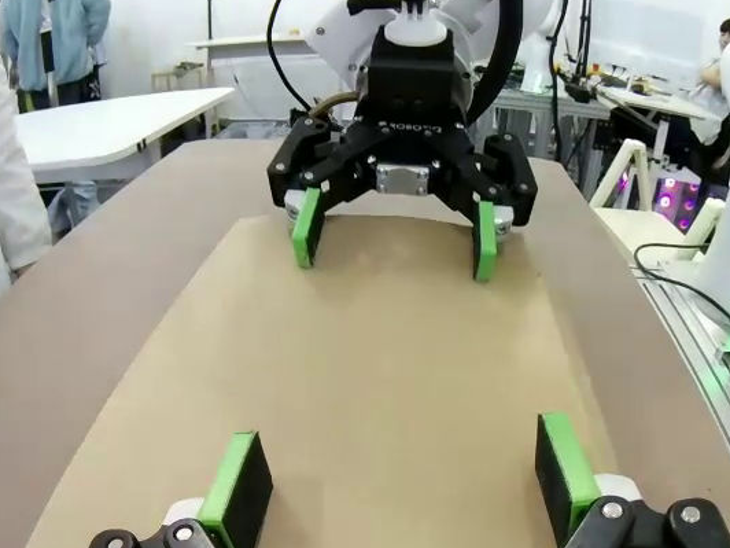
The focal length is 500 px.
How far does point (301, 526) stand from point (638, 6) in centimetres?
247.3

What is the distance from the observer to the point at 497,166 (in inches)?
11.28

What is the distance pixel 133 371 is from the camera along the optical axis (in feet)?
0.634

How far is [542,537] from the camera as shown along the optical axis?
4.82 inches

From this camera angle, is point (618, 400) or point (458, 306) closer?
point (458, 306)

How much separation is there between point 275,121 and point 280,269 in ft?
12.426

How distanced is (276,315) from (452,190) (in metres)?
0.128

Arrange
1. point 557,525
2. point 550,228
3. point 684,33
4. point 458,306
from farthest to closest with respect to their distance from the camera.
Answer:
point 684,33 → point 550,228 → point 458,306 → point 557,525

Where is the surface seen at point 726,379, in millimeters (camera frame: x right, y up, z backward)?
(438, -125, -482)

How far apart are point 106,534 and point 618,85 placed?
8.229 ft

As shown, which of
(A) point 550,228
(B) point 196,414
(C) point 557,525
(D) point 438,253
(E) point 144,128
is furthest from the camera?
(E) point 144,128

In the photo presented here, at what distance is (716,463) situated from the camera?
0.237 m

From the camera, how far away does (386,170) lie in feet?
0.929

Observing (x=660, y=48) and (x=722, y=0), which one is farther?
(x=722, y=0)

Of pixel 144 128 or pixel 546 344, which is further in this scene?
pixel 144 128

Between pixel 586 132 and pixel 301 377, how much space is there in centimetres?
224.5

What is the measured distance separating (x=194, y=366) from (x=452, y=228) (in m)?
0.170

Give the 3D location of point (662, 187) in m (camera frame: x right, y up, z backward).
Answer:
(1.467, 0.447, -2.148)

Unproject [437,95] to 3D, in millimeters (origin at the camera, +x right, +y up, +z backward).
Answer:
(42, 107, -284)

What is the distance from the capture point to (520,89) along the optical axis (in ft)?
6.659

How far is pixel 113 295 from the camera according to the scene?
1.267 feet

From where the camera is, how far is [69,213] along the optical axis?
7.041ft

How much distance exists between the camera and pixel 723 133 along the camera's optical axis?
2.149 m
